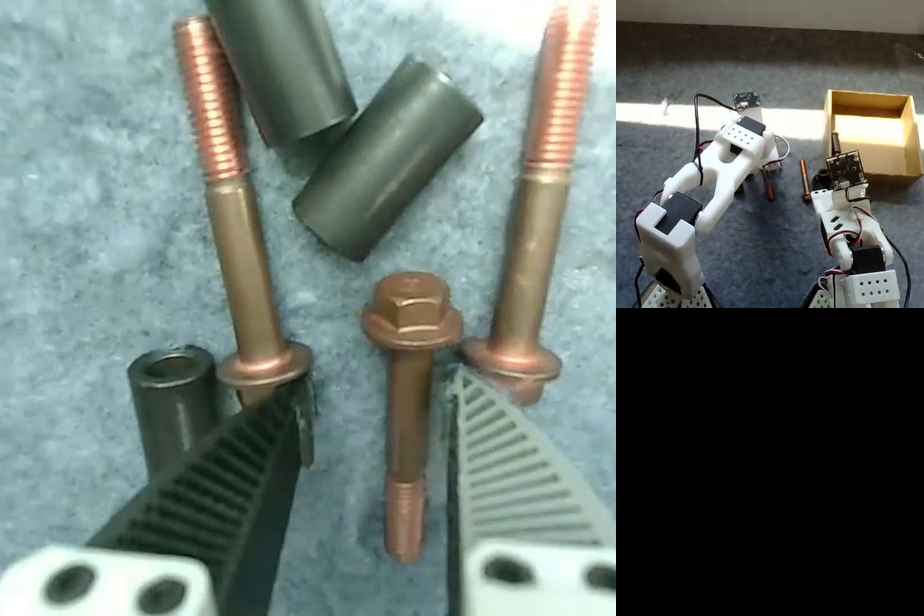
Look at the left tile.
**Camera-to-copper bolt @ (408, 385) range (m)? Leave out the unit.**
0.124

**What's the distance from my viewpoint to the surface at (344, 95) (m)? Leave out the unit.**
0.102

**distance camera the surface at (130, 166)
(in m) Leave out the unit.**
0.117

**What's the camera depth reading for the surface at (342, 534) (m)? Leave out the unit.**
0.149

